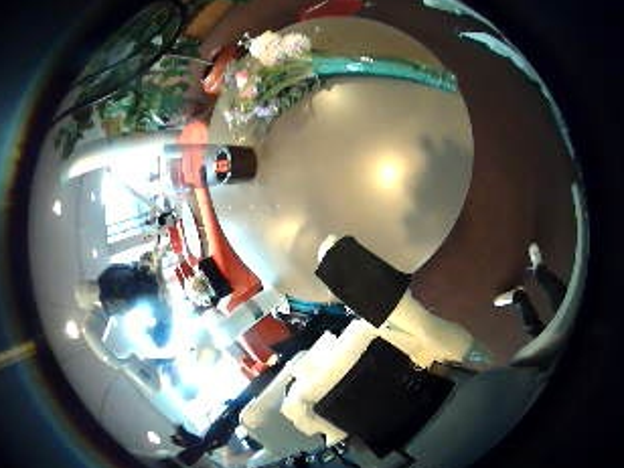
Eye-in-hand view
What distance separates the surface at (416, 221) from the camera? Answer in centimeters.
23.8 cm
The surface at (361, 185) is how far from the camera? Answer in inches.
10.8 in
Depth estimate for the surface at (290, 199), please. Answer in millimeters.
377 mm
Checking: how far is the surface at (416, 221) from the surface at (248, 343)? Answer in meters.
2.013 m
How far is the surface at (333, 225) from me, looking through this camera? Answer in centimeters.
33.2 cm
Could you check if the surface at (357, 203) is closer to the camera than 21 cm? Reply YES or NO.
NO
